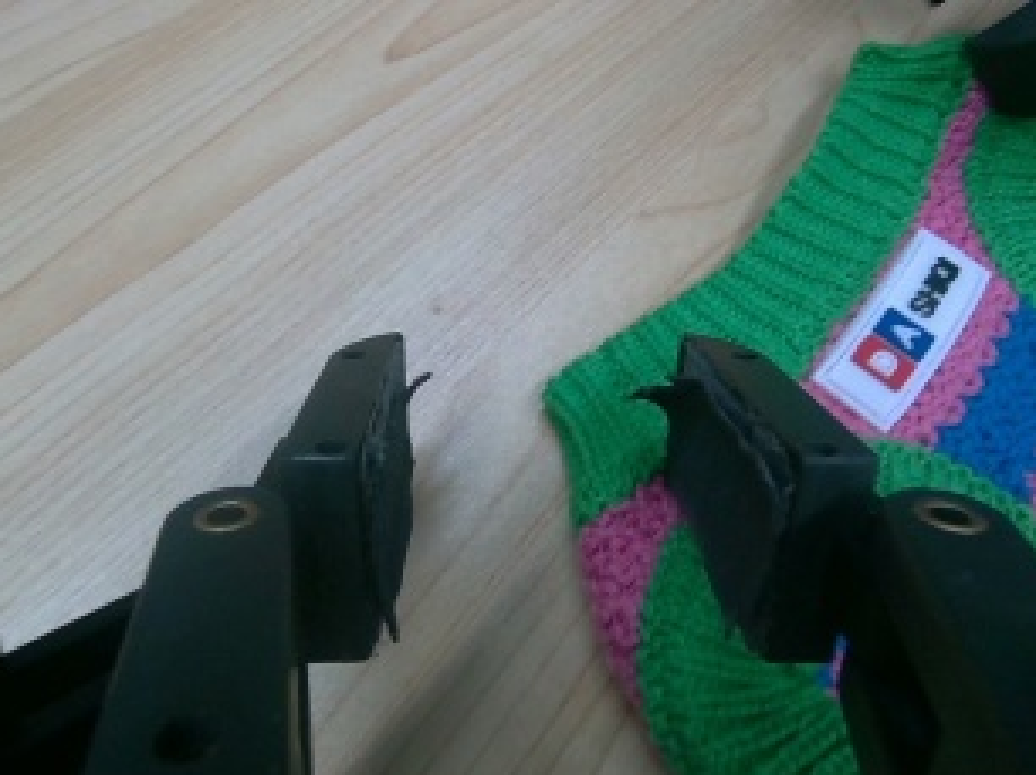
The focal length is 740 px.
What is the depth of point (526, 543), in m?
0.11
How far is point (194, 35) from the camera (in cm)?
15.4
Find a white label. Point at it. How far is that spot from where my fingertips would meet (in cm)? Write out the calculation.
Where the fingertips would meet: at (553, 419), depth ≈ 11.2 cm
White label: at (888, 353), depth ≈ 12.2 cm
Ahead = object depth - fingertip depth = 12.2 - 11.2 = 1.0 cm
Right of the fingertips ≈ 5.7 cm
Down from the fingertips ≈ -1.1 cm
Straight-line distance = sqrt(ahead^2 + right^2 + down^2) = sqrt(1.0^2 + 5.7^2 + (-1.1)^2) = 5.9 cm
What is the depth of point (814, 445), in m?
0.07
